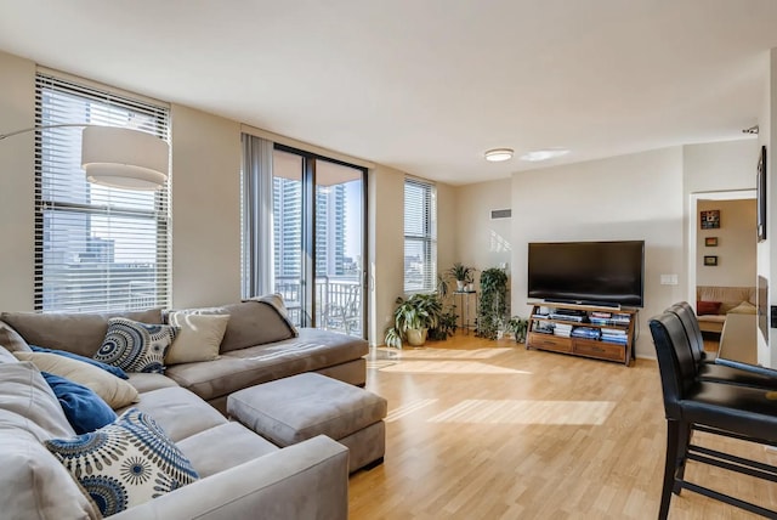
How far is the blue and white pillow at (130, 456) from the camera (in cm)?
98.9
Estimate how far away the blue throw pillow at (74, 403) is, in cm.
135.3
